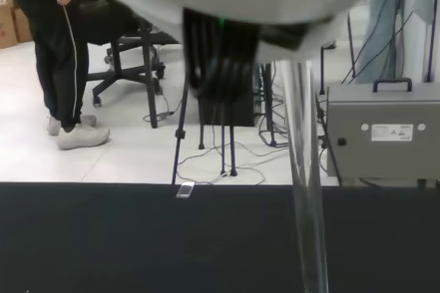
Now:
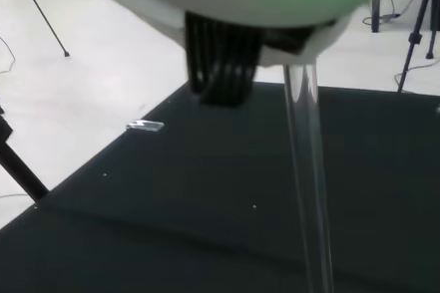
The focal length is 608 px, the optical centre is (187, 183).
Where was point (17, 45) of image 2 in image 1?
out of view
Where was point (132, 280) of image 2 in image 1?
out of view
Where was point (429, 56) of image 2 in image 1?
[201, 147]
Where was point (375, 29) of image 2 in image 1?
[154, 125]
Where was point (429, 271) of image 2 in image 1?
out of view
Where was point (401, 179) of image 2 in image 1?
[148, 254]
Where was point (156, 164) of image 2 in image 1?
out of view
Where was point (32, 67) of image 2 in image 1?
out of view
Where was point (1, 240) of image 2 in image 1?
out of view
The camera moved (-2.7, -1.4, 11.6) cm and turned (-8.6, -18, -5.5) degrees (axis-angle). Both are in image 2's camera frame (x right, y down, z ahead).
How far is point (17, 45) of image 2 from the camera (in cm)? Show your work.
In image 1: out of view, so can't triangulate
Estimated depth ≈ 342.3 cm
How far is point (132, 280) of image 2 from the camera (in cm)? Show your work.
In image 1: out of view, so can't triangulate
Estimated depth ≈ 51.0 cm
